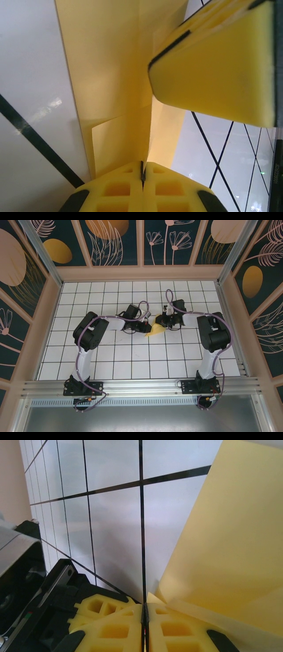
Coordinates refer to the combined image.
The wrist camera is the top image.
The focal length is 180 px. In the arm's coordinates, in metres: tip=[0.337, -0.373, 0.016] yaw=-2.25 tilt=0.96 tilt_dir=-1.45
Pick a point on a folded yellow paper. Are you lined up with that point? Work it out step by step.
Folded yellow paper: pixel (110, 66)
Going straight down, the gripper lands at: (132, 168)
Gap right in the image: about -0.019 m
Gap up in the image: about 0.055 m
Image right, in the arm's axes = (cos(yaw), sin(yaw)) = (cos(-2.25), sin(-2.25)) = (-0.628, -0.778)
Image up, in the arm's axes = (-sin(yaw), cos(yaw)) = (0.778, -0.628)
Move = gap right * image right + gap up * image up = -0.019 * (-0.628, -0.778) + 0.055 * (0.778, -0.628) = (0.055, -0.020) m
Target = tip + move = (0.337, -0.373) + (0.055, -0.020) = (0.392, -0.393) m
Distance to move = sqrt(0.055^2 + (-0.020)^2) = 0.059 m
Lined up (within 0.02 m)? 0.059 >= 0.02, so no
